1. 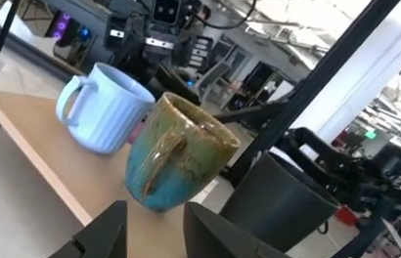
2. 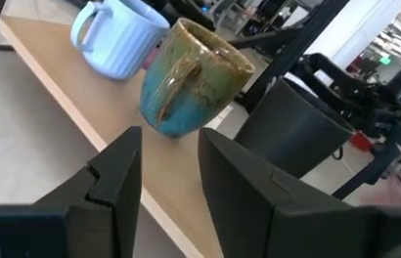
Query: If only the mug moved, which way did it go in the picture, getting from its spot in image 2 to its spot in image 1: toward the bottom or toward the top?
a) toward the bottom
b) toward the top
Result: a
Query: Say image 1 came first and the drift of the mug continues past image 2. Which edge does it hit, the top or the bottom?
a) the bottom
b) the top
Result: b
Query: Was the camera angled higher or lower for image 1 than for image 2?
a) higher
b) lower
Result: a
